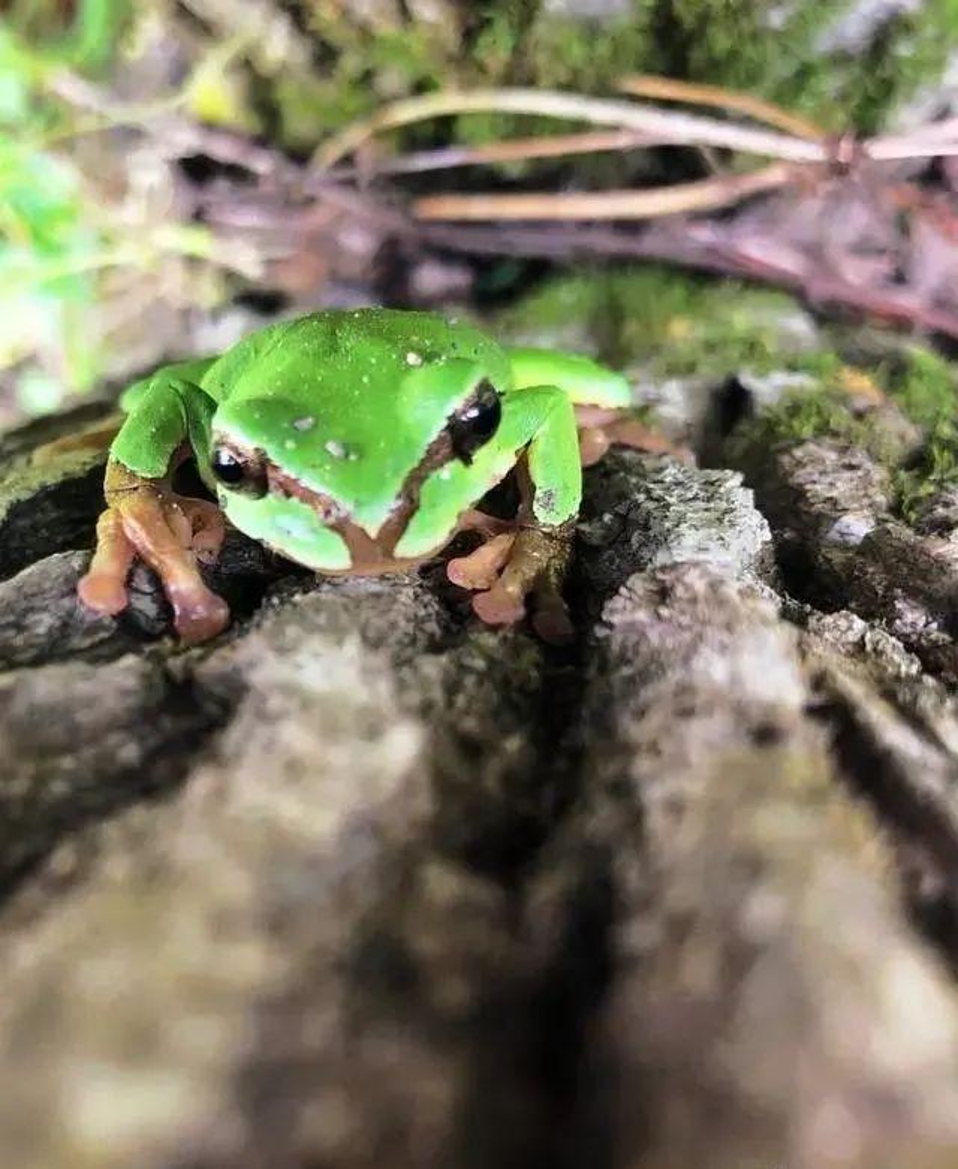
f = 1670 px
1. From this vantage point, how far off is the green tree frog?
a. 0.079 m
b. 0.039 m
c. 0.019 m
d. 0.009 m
a
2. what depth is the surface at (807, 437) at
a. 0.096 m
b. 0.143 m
a
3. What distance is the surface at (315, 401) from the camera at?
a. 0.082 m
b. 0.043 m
a
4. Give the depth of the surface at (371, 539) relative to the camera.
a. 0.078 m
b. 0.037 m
a
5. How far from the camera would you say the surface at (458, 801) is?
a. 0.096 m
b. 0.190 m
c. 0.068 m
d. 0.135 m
c
